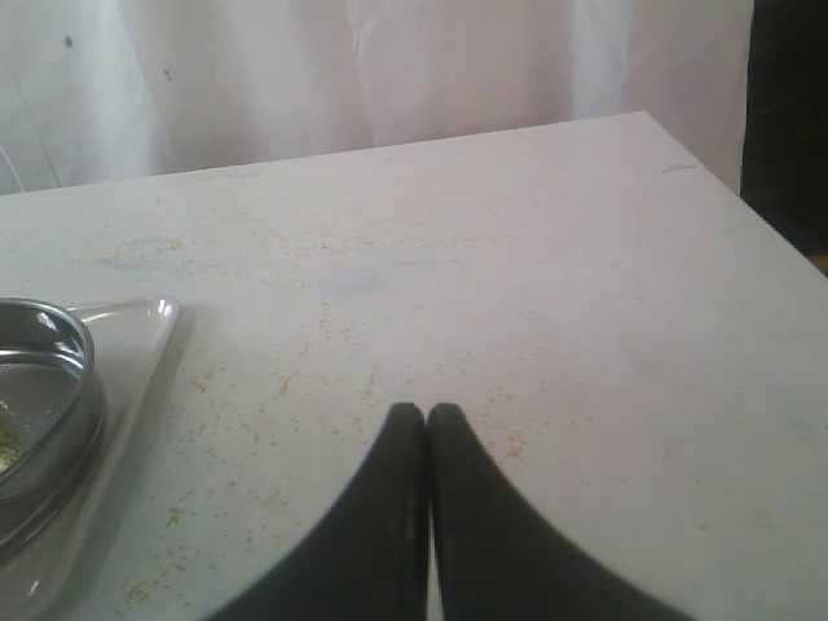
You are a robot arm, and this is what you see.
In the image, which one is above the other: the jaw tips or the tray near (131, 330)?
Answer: the tray near (131, 330)
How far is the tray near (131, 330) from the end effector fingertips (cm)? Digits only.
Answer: 38.7
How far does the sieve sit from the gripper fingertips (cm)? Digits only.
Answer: 24.2
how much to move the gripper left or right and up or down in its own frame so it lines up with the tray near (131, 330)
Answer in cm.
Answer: left 19.6 / down 11.5
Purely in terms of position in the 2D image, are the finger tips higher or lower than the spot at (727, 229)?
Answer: lower
